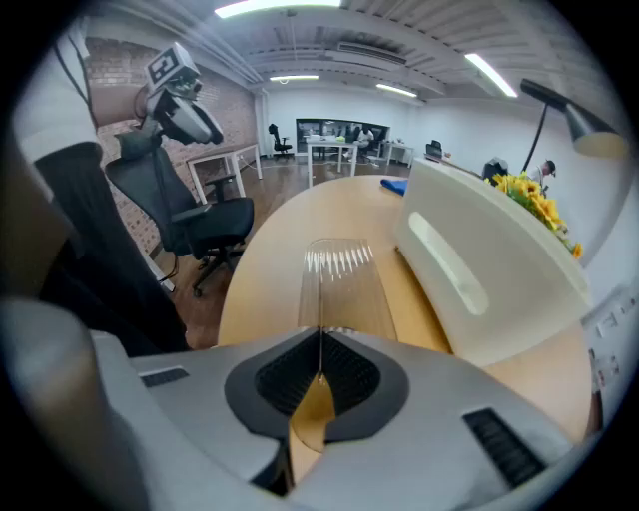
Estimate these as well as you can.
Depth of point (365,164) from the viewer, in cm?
Around 403.1 cm.
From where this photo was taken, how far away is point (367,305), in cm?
Around 14.8 cm.
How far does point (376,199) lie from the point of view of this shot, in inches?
Around 13.8 in.
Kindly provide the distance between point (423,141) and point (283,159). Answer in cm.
Around 449.4 cm.
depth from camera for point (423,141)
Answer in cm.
Around 343.9 cm.
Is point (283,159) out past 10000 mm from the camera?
No.
